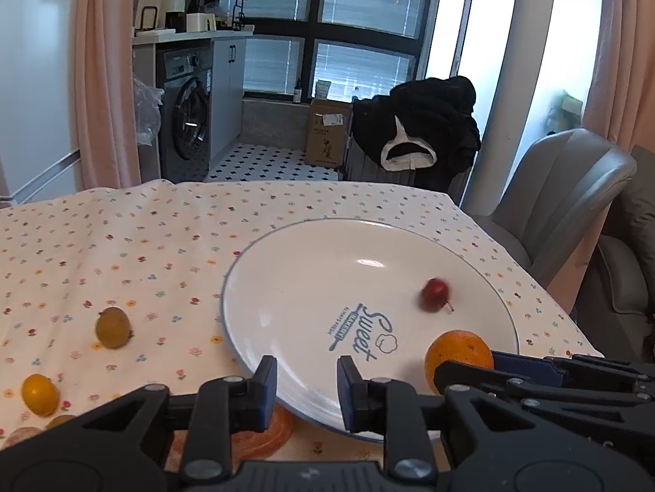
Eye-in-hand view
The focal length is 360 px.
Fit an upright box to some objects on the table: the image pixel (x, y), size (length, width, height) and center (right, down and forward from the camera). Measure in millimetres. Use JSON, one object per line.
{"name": "green brown fruit", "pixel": [113, 329], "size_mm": [21, 21, 20], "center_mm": [-142, 54, 204]}

